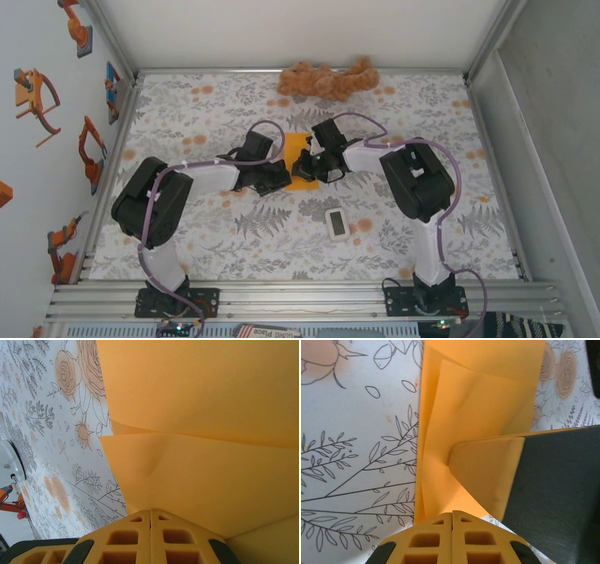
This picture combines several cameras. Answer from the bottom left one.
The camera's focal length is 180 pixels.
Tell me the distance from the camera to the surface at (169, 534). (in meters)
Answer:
It's 0.07 m away.
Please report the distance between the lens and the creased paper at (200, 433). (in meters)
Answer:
The creased paper at (200, 433) sits about 0.06 m away.
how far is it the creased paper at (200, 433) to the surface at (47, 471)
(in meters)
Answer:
Approximately 0.21 m.
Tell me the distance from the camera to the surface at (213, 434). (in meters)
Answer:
0.06 m from the camera.
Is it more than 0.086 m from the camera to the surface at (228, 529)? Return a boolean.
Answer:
False
